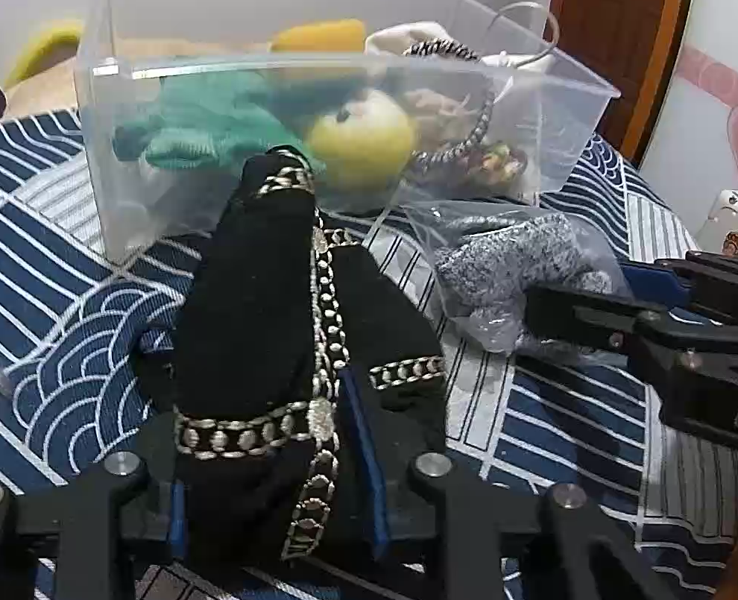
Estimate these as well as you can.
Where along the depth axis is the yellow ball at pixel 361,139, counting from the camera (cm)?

16.2 cm.

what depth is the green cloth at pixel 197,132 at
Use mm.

129 mm.

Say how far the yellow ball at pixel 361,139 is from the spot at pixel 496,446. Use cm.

11.8 cm.

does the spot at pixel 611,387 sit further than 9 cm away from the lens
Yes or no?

Yes.

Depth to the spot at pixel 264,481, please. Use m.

0.081 m.

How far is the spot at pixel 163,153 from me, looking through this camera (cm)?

12.8 cm.

